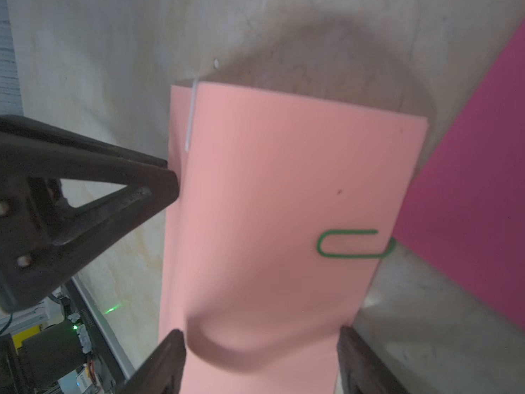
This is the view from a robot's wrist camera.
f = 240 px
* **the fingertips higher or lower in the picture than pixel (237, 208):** lower
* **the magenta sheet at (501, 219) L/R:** right
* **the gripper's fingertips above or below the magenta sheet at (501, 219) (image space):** below
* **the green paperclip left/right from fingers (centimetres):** 2 right
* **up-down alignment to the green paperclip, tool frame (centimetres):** 4 up
